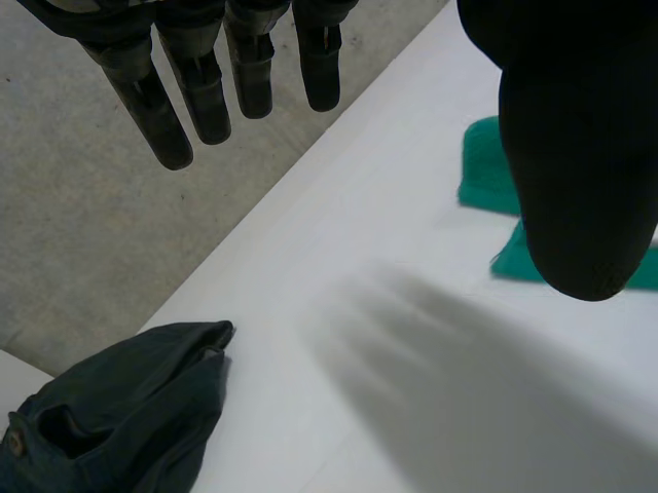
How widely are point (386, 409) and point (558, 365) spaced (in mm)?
91

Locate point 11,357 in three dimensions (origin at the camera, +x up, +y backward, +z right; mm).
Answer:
(-165, -611, -486)

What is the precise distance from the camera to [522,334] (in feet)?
0.645

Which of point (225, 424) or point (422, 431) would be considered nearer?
point (422, 431)

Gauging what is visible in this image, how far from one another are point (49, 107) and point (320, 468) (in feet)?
2.053

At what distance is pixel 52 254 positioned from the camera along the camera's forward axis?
2.032 feet

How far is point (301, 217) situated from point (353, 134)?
0.181 m

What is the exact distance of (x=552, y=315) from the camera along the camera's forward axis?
193 millimetres

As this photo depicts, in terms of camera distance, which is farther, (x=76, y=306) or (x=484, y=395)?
(x=76, y=306)

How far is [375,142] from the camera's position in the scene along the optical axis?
0.516 metres

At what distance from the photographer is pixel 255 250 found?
0.550m

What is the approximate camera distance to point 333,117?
0.752m

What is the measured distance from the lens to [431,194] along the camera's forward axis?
338mm

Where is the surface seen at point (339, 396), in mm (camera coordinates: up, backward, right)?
(-92, -251, 6)

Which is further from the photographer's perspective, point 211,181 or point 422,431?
point 211,181

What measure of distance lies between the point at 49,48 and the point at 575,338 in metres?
0.710

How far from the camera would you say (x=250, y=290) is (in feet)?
1.522

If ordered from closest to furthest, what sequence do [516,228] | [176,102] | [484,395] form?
1. [484,395]
2. [516,228]
3. [176,102]

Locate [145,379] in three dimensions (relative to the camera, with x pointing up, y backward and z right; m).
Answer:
(-0.119, -0.367, -0.169)

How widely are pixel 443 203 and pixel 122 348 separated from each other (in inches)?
15.24

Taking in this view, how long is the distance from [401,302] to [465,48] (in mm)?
416

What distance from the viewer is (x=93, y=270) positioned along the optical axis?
0.647 m

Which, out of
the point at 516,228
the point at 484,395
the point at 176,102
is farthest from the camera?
the point at 176,102
